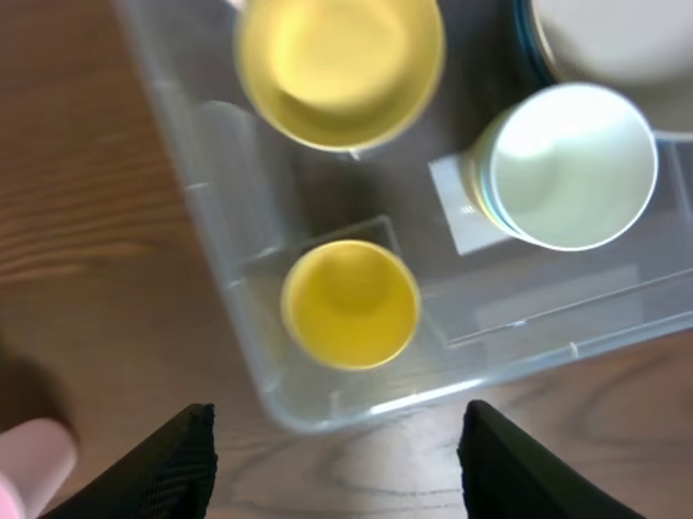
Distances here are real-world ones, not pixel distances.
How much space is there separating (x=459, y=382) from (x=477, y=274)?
13.2 centimetres

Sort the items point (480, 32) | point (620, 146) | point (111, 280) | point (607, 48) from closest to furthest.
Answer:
point (620, 146), point (607, 48), point (480, 32), point (111, 280)

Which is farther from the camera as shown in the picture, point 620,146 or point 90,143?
point 90,143

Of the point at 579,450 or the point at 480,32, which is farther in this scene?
the point at 579,450

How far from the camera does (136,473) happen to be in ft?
0.21

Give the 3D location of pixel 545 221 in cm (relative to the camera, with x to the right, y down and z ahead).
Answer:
(9.9, -1.9, 23.8)

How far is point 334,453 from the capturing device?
38.6 cm

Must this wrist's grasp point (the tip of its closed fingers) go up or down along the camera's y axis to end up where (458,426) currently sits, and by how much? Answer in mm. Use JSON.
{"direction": "down", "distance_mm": 98}

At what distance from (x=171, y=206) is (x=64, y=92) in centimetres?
11.8

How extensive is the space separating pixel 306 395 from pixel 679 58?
0.31 metres

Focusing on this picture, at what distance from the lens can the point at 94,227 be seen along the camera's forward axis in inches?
14.26

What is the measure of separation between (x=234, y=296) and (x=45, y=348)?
9.99 inches

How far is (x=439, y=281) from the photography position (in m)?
0.36

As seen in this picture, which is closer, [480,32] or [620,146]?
[620,146]

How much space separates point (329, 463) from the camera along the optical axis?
38.8 cm

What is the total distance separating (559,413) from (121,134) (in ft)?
1.33

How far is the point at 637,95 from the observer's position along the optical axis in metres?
0.30

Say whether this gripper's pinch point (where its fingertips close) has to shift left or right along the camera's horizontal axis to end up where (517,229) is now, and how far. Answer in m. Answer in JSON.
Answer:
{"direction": "right", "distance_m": 0.088}

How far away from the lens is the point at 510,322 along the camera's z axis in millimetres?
364

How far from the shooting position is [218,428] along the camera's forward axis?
38.6cm

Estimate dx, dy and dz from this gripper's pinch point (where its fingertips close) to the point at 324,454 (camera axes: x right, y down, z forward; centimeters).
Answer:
(-1.4, 12.8, 29.2)

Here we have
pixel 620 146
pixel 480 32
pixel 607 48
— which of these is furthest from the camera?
pixel 480 32

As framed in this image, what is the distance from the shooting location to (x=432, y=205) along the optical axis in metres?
0.35

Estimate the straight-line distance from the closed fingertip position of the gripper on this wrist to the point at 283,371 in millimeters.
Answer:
156

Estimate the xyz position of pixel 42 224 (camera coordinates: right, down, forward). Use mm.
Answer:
(-244, -28, 363)

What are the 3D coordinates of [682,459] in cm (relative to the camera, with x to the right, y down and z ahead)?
(26.5, 15.9, 37.9)

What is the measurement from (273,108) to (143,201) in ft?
0.46
